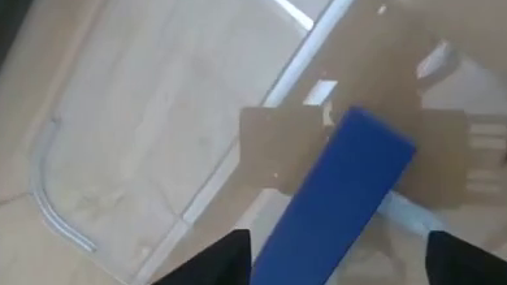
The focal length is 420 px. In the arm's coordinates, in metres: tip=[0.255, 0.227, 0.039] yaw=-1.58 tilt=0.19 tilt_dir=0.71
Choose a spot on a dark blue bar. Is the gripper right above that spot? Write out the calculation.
Dark blue bar: pixel (329, 210)
Spot straight below the gripper: (343, 227)
Error right in the image ≈ -0.004 m
Error up in the image ≈ 0.006 m
Image right, in the arm's axes = (cos(yaw), sin(yaw)) = (cos(-1.58), sin(-1.58)) = (-0.009, -1.000)
Image up, in the arm's axes = (-sin(yaw), cos(yaw)) = (1.000, -0.009)
Move = error right · image right + error up · image up = -0.004 · (-0.009, -1.000) + 0.006 · (1.000, -0.009) = (0.006, 0.004) m
Goal = tip + move = (0.255, 0.227) + (0.006, 0.004) = (0.261, 0.231) m
Length of the move = √(0.006² + 0.004²) = 0.007 m
Lined up (within 0.02 m)? 0.007 < 0.02, so yes
